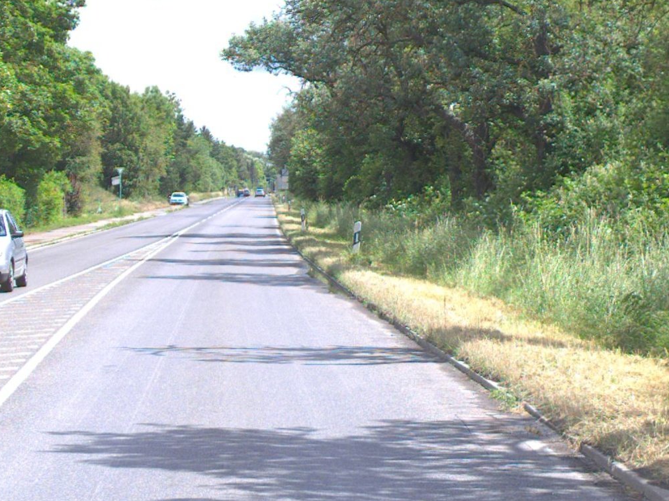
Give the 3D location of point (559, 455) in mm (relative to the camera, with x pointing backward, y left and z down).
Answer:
(-14196, -1399, 1267)

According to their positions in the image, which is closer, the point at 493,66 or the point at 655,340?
the point at 655,340

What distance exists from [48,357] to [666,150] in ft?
46.1

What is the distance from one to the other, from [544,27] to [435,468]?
29.3 meters

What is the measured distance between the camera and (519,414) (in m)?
16.8

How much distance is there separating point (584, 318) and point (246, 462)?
45.5ft

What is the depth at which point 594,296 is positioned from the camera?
1014 inches

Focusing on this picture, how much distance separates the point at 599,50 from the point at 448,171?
34.0 meters

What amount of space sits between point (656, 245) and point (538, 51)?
1608cm

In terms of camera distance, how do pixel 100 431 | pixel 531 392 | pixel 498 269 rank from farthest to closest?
pixel 498 269
pixel 531 392
pixel 100 431

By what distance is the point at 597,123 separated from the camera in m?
44.0

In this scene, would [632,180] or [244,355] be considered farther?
[632,180]

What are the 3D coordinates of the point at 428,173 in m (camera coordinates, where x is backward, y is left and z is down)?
(-76.92, -3.17, -2.60)

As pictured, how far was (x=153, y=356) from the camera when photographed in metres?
22.8

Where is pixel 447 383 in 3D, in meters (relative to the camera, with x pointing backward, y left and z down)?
(-19.43, -0.96, 1.13)

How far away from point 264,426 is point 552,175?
2876 centimetres

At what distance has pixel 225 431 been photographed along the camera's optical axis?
15262mm

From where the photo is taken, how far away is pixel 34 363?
835 inches

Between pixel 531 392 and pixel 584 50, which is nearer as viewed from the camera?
pixel 531 392

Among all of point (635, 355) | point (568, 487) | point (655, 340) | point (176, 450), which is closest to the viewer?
point (568, 487)

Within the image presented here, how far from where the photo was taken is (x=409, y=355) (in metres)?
23.1

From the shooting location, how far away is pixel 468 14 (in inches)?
1709

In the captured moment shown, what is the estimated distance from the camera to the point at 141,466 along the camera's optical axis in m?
13.3
